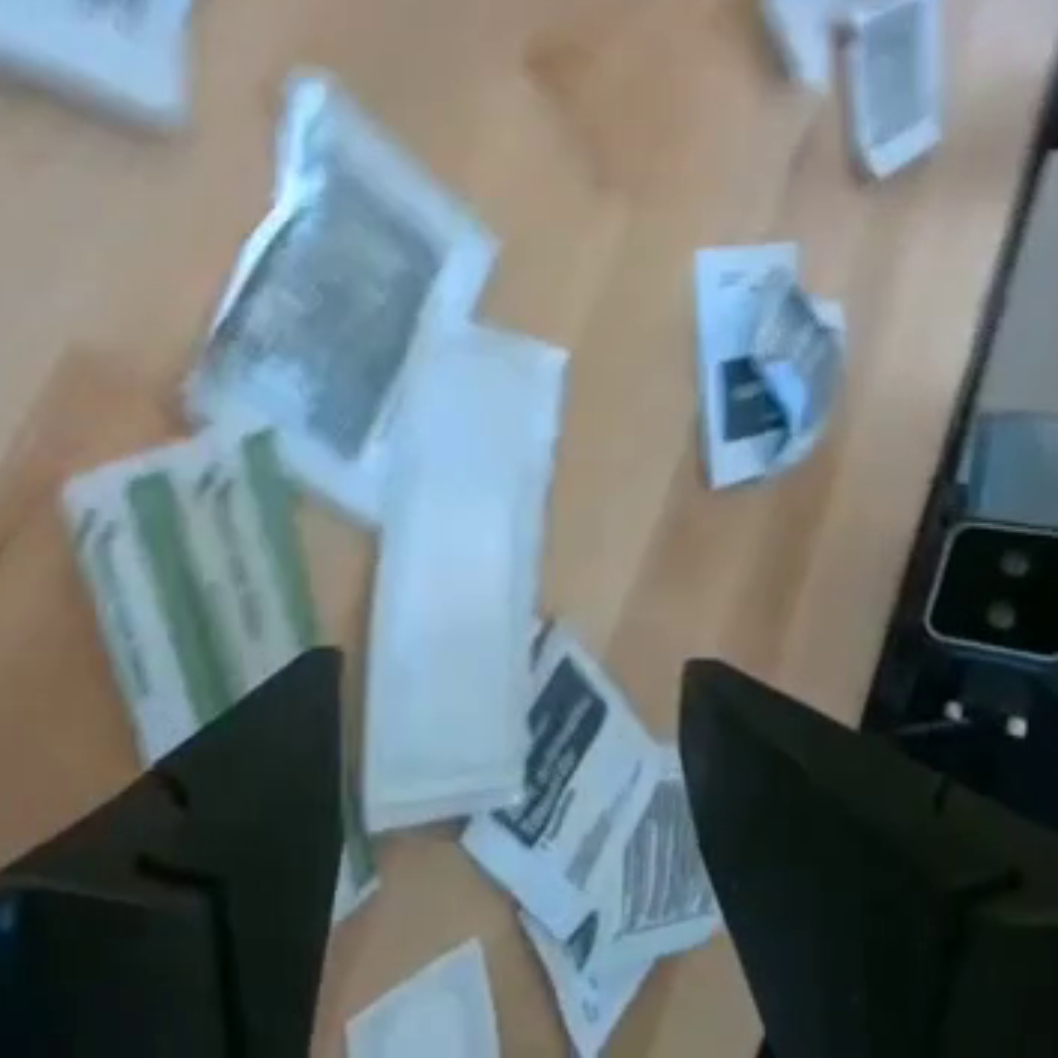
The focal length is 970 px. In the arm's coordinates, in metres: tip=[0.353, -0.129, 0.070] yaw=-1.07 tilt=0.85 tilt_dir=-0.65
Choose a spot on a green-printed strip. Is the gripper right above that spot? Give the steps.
Green-printed strip: pixel (192, 593)
Where the gripper would land: (237, 646)
Offset right in the image ~ -0.008 m
Offset up in the image ~ 0.009 m
Image right, in the arm's axes = (cos(yaw), sin(yaw)) = (cos(-1.07), sin(-1.07)) = (0.480, -0.877)
Image up, in the arm's axes = (-sin(yaw), cos(yaw)) = (0.877, 0.480)
Move = offset right * image right + offset up * image up = -0.008 * (0.480, -0.877) + 0.009 * (0.877, 0.480) = (0.004, 0.011) m
Goal = tip + move = (0.353, -0.129) + (0.004, 0.011) = (0.357, -0.118) m
Length of the move = sqrt(0.004**2 + 0.011**2) = 0.012 m
Lined up (within 0.02 m)? 0.012 < 0.02, so yes
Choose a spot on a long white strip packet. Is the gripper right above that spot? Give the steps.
Long white strip packet: pixel (455, 566)
Where the gripper would land: (237, 646)
Offset right in the image ~ 0.046 m
Offset up in the image ~ 0.010 m
Image right, in the arm's axes = (cos(yaw), sin(yaw)) = (cos(-1.07), sin(-1.07)) = (0.480, -0.877)
Image up, in the arm's axes = (-sin(yaw), cos(yaw)) = (0.877, 0.480)
Move = offset right * image right + offset up * image up = 0.046 * (0.480, -0.877) + 0.010 * (0.877, 0.480) = (0.031, -0.036) m
Goal = tip + move = (0.353, -0.129) + (0.031, -0.036) = (0.384, -0.165) m
Length of the move = sqrt(0.031**2 + (-0.036)**2) = 0.048 m
Lined up (within 0.02 m)? 0.048 >= 0.02, so no
